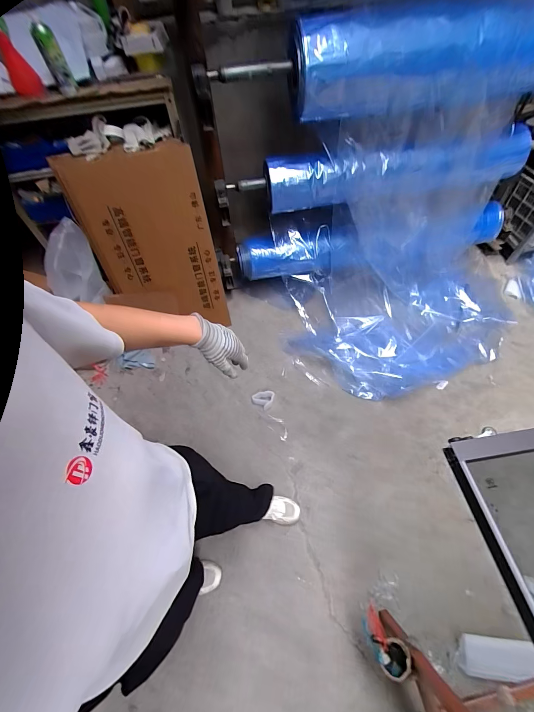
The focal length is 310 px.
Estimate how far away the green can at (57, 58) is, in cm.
99.9
